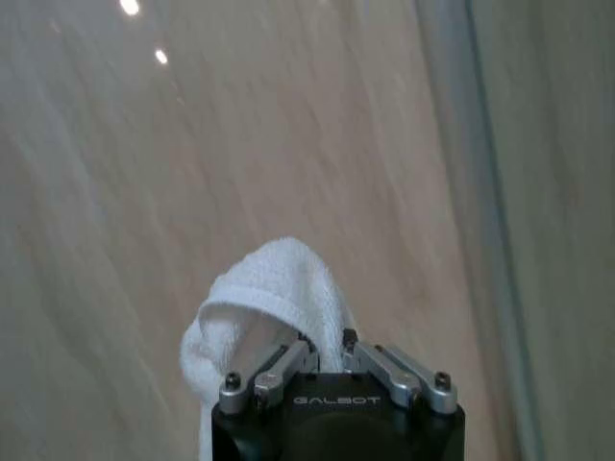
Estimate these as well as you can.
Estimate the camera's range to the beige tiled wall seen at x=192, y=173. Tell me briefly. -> Around 286 mm.
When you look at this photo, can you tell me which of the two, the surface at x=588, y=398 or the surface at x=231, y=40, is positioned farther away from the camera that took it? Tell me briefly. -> My answer is the surface at x=588, y=398.
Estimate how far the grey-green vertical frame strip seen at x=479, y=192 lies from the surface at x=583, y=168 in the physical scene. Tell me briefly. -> It's about 133 mm.
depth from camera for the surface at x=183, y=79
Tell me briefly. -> It's about 276 mm away.
